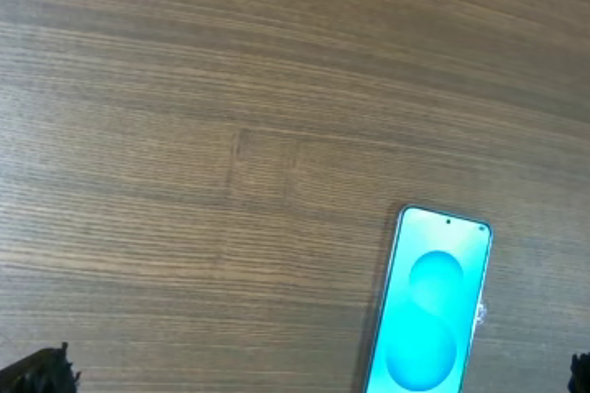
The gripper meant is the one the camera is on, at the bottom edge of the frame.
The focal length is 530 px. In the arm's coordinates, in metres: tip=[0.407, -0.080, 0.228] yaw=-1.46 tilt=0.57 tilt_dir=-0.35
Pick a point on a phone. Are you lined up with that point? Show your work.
Phone: pixel (442, 240)
Where the gripper would land: (223, 263)
Error right in the picture ~ 0.145 m
Error up in the picture ~ 0.013 m
Picture right, in the arm's axes = (cos(yaw), sin(yaw)) = (cos(-1.46), sin(-1.46)) = (0.111, -0.994)
Picture up, in the arm's axes = (-sin(yaw), cos(yaw)) = (0.994, 0.111)
Move = error right * picture right + error up * picture up = 0.145 * (0.111, -0.994) + 0.013 * (0.994, 0.111) = (0.029, -0.143) m
Target = tip + move = (0.407, -0.080) + (0.029, -0.143) = (0.436, -0.223) m
Distance to move = sqrt(0.029**2 + (-0.143)**2) = 0.146 m
Lined up (within 0.02 m)? 0.146 >= 0.02, so no
